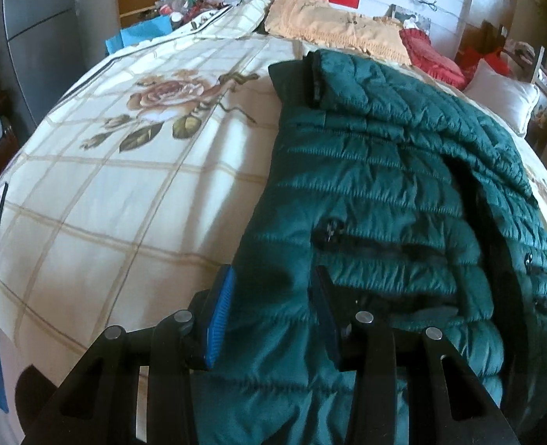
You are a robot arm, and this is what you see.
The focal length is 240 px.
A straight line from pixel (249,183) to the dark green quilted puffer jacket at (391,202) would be 13 cm long.
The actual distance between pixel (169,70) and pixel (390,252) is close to 52 cm.
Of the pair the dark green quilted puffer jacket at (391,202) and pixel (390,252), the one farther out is the dark green quilted puffer jacket at (391,202).
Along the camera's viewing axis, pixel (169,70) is 40 cm out.
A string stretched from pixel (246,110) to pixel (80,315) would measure 30 cm.
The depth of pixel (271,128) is 28 cm.
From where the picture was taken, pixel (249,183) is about 22 cm away.
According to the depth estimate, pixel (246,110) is 30 cm from the camera.
